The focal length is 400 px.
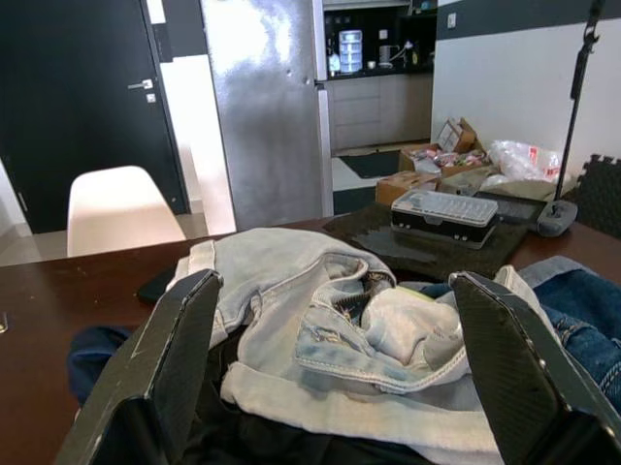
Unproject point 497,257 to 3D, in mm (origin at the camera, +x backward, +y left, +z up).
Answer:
(-599, -273, -38)

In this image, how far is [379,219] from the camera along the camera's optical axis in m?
0.726

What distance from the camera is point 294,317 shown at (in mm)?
278

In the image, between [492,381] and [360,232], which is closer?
[492,381]

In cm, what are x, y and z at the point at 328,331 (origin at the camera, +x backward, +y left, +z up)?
(-23.8, -0.8, -6.0)

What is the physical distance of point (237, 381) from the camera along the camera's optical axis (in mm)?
232

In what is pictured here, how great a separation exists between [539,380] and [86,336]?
0.266 metres

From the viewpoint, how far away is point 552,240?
67.7 cm

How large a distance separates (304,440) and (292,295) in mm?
103

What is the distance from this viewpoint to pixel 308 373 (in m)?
0.233

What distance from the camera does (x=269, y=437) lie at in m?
0.215

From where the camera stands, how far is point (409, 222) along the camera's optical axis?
26.05 inches

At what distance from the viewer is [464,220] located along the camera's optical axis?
61.4 cm

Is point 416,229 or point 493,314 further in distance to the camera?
point 416,229

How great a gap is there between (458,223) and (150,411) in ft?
1.997

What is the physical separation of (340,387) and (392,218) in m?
0.482

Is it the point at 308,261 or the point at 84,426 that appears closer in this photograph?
the point at 84,426

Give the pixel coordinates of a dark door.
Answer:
[88,108]
